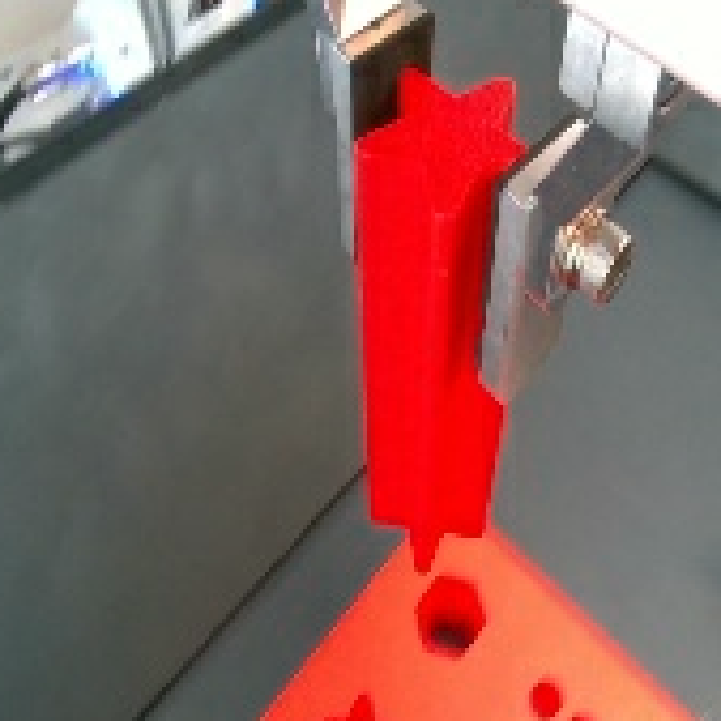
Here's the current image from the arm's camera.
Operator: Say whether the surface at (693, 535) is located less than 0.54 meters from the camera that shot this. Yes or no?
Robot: yes
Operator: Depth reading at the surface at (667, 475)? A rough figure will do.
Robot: 0.43 meters
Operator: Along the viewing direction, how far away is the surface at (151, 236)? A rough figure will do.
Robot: 0.38 meters
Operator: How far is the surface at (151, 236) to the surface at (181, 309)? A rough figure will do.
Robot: 0.03 meters
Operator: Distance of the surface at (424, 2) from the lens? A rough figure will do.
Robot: 0.48 meters
